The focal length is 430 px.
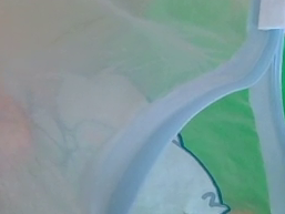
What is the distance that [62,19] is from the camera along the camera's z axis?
40.8 centimetres

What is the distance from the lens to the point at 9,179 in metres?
0.351

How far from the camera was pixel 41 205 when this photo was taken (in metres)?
0.369

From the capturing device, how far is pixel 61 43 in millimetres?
398

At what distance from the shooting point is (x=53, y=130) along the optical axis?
371 mm
